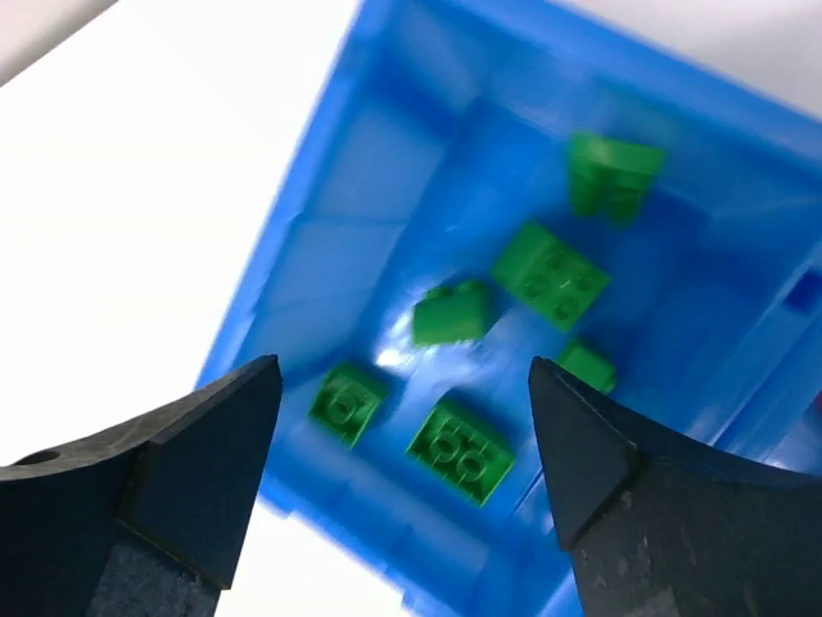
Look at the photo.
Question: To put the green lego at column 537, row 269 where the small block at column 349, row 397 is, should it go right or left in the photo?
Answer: left

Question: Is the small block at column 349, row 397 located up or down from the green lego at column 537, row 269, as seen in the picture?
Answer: down

